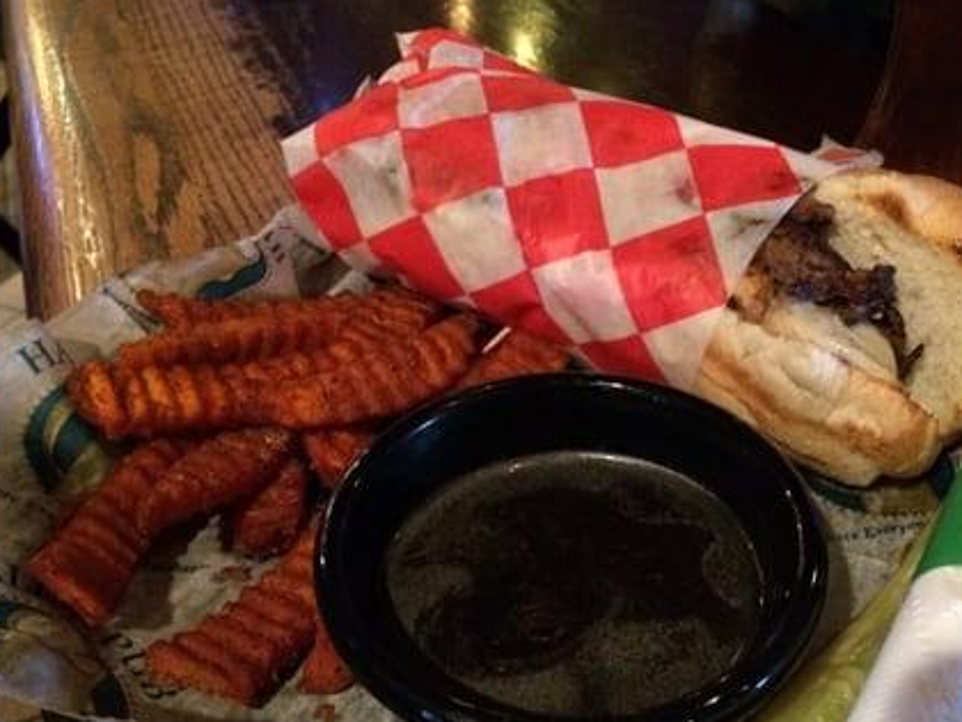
**Grasp planning: width of the pile of fries near column 255, row 461 in inches?**
4 inches or so.

**Measure the crinkle cut fry near column 214, row 386 for me, longest side. In inches, please.**
Maybe 3 inches.

**Depth of the pile of fries near column 255, row 461 from the viewer in inches?**
About 16 inches.

**Does the width of the checkered sandwich wrapper near column 546, row 202 exceed 4 inches? Write 1 for yes and 0 for no.**
0

**Please report the distance between the lens and the bread crust near column 846, row 377. In inches, please.**
Approximately 16 inches.

